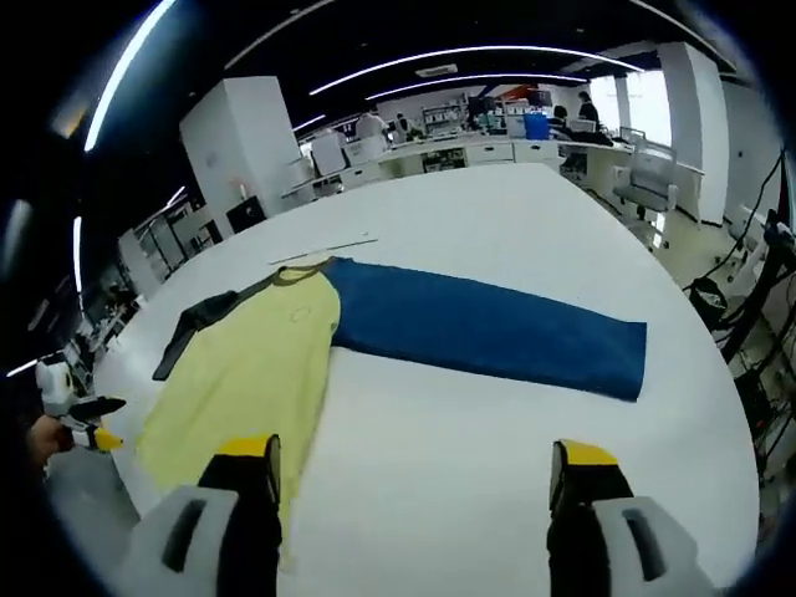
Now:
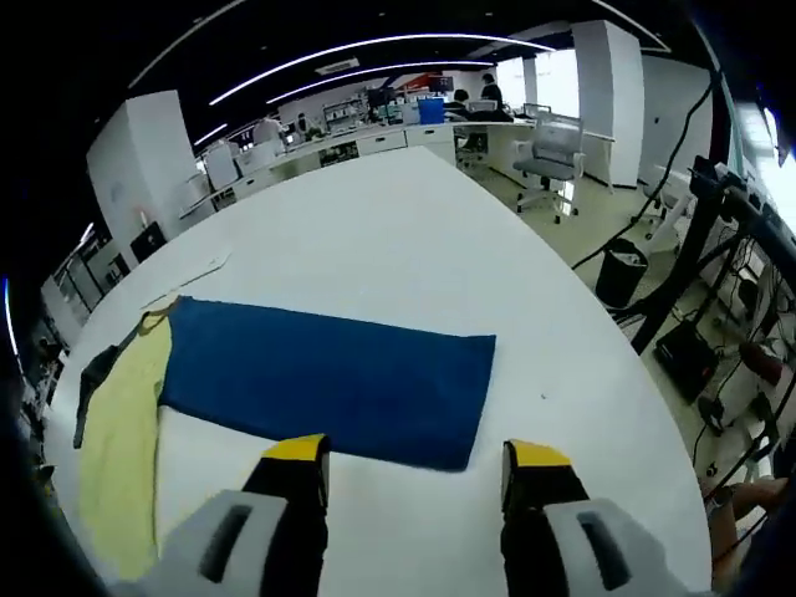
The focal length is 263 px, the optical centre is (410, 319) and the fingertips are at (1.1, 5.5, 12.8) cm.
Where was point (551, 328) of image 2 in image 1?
[671, 334]
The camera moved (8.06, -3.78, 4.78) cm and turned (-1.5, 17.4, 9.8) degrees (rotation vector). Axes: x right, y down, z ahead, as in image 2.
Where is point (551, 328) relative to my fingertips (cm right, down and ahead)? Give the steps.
Same point in image 1: (671, 334)
Lens distortion: too large to triangulate
Estimated depth: about 18.3 cm
Right of the camera: about 10.9 cm
Down from the camera: about 0.7 cm
Offset = (right, down, depth) - fingertips = (10.9, 0.7, 18.3) - (1.1, 5.5, 12.8) = (9.8, -4.8, 5.5) cm
Is that point where the fingertips would close? no
